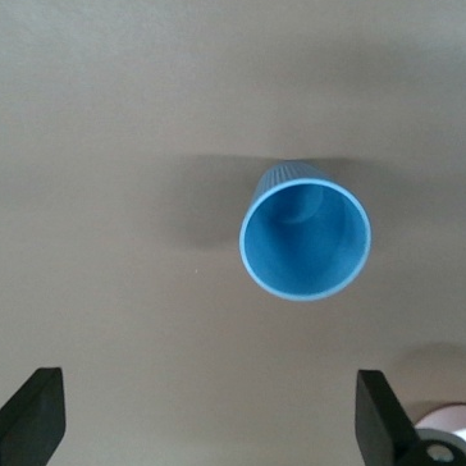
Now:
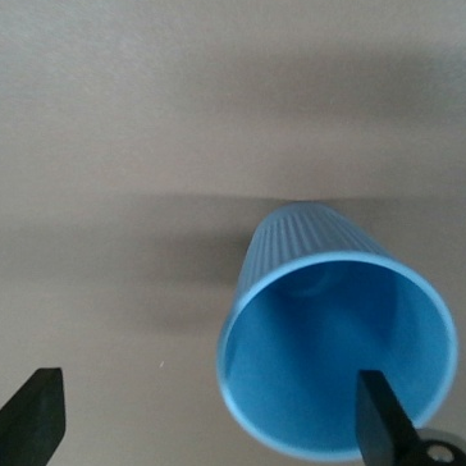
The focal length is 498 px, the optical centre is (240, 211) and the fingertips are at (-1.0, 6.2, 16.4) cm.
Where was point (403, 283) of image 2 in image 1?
[347, 203]
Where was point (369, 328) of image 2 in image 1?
[329, 237]
